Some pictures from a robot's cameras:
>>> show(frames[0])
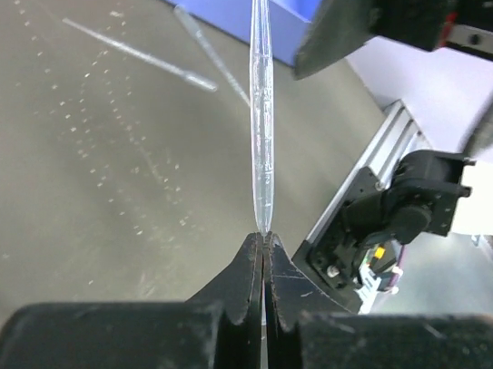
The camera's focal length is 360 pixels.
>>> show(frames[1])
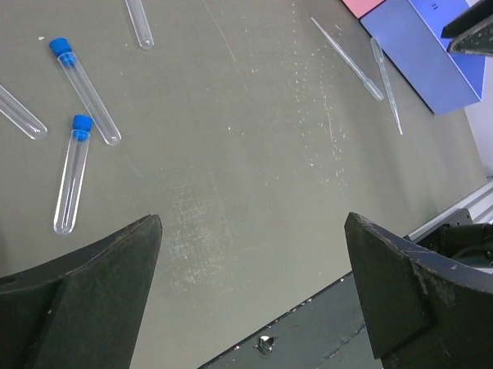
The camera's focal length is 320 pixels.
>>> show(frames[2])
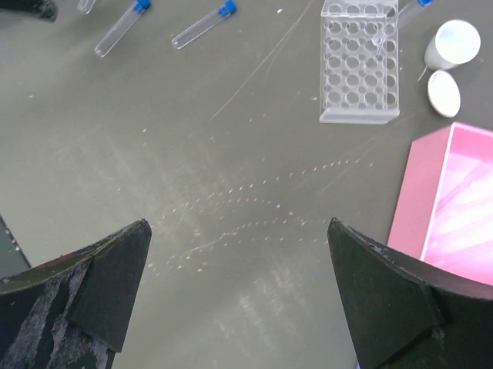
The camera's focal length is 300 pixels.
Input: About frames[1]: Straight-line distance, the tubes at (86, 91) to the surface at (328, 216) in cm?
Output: 27.6cm.
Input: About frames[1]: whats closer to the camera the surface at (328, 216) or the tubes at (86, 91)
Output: The tubes at (86, 91).
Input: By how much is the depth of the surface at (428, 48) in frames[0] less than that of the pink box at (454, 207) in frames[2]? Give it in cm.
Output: 12.7cm.
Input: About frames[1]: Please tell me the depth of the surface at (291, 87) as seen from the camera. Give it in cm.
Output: 37.6cm.
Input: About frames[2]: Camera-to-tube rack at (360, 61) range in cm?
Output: 31.3cm.
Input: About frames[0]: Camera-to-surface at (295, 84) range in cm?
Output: 49.2cm.
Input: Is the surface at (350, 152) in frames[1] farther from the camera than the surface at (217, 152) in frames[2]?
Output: Yes.
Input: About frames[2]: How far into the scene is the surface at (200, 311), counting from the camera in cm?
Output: 33.0cm.
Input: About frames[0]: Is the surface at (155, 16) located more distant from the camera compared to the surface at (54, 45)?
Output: Yes.
